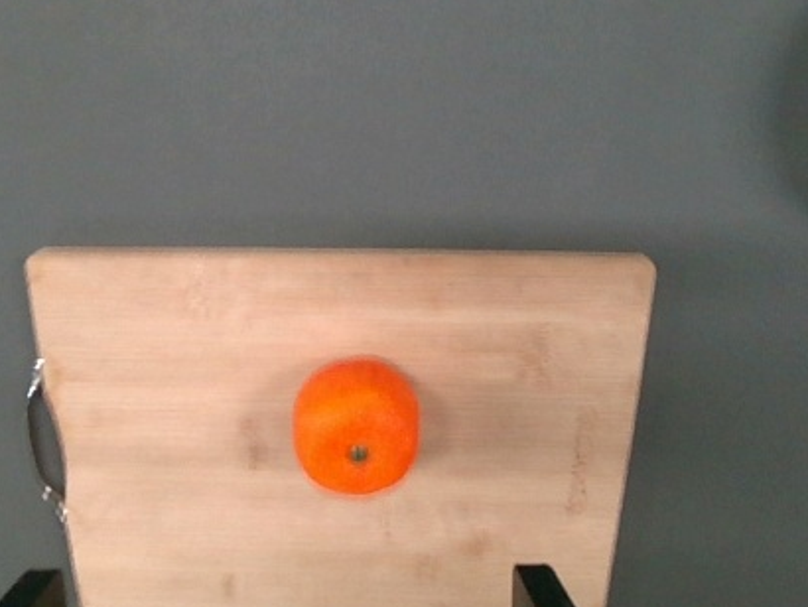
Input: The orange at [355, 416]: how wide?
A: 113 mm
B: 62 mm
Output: B
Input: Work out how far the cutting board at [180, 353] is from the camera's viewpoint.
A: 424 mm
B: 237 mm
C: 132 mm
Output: A
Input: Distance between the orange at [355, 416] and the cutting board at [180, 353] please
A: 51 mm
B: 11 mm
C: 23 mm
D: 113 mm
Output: D
